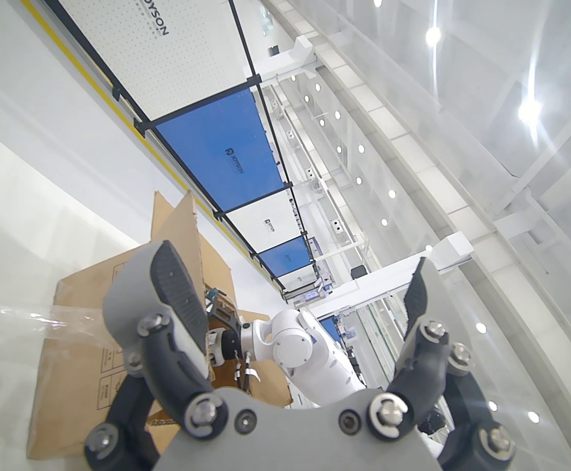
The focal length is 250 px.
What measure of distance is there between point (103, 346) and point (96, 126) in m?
1.954

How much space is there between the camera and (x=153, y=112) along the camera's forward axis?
2248mm

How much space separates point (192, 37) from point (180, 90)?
1.374ft

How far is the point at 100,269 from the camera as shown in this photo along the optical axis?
1.199ft

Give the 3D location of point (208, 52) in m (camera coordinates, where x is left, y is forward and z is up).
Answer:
(0.610, 1.997, 1.452)

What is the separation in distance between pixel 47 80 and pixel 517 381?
10326mm

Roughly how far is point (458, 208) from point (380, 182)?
2.820 metres

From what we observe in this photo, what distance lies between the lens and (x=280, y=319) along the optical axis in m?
0.480

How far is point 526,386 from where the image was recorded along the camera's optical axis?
5870 mm

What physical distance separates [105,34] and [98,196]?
1208mm

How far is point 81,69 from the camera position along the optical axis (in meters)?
1.750

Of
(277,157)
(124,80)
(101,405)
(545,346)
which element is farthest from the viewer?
(545,346)

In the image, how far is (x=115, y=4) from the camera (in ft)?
5.271

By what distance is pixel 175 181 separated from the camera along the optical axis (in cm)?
265.1

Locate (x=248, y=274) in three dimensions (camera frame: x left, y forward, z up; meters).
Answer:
(0.605, 4.149, -0.650)

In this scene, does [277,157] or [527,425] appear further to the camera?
[527,425]

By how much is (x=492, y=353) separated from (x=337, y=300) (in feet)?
15.369

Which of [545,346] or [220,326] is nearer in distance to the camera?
[220,326]

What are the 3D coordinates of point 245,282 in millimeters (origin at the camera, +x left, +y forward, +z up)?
(605, 3807, -717)

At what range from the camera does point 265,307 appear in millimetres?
4400

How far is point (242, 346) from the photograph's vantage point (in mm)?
454

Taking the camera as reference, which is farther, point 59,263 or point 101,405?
point 59,263

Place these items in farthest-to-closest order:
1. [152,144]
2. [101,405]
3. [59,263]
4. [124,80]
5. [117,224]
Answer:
[152,144]
[124,80]
[117,224]
[59,263]
[101,405]
